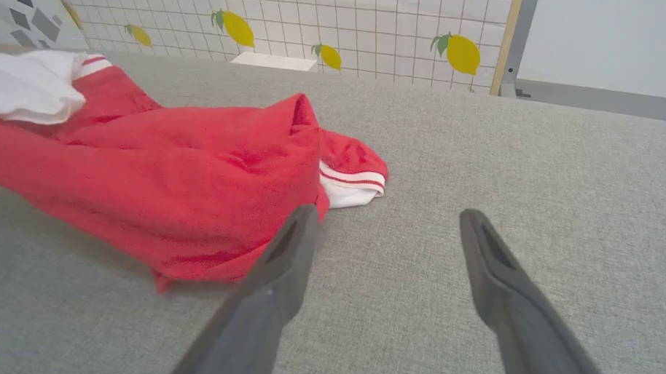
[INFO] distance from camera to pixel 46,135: 246 millimetres.
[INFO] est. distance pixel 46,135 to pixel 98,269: 93 millimetres.
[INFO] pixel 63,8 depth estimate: 1148 millimetres.
